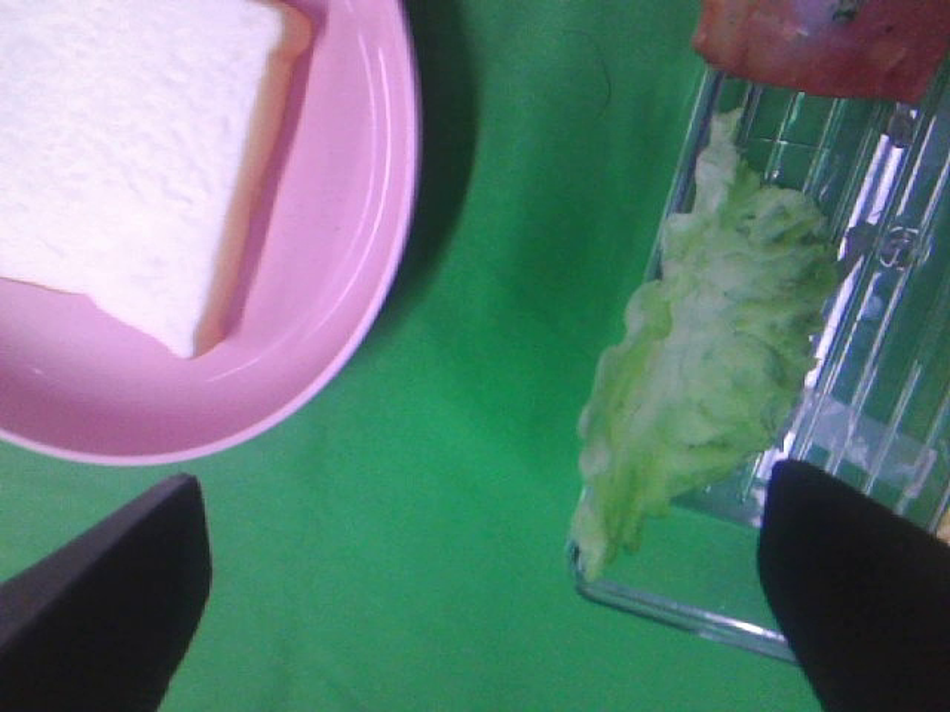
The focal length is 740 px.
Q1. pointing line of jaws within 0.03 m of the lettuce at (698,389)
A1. Nope

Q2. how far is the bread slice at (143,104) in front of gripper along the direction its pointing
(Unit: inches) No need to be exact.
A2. 5 in more.

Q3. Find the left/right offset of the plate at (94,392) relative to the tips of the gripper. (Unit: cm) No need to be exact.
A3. 12 cm to the left, approximately.

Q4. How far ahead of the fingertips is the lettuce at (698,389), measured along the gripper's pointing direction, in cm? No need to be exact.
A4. Approximately 10 cm.

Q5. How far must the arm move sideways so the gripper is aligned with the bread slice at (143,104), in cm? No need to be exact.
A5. I'd say 9 cm to the left.

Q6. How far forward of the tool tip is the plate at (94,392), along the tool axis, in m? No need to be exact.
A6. 0.13 m or so.

